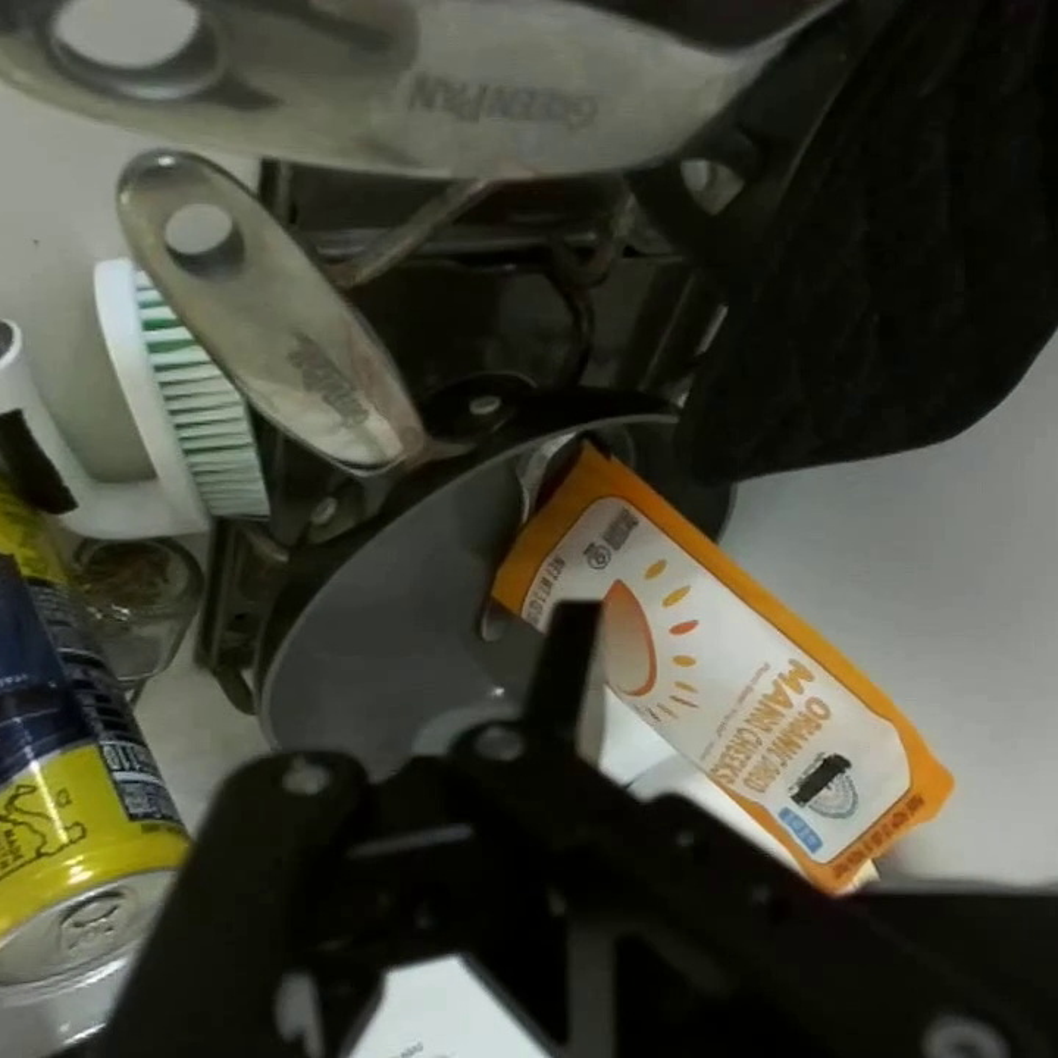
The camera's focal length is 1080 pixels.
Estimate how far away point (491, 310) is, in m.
0.41
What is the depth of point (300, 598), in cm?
33.4
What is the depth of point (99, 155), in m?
0.27
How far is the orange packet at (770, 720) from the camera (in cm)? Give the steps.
Actual span ~ 18.9 cm
Opposite edges: (535, 507), (901, 839)
Span in the image = sqrt((901 - 535)**2 + (839 - 507)**2) = 494 px
Depth = focal length * actual span / span in the image = 1080 * 18.9 / 494 = 41.3 cm
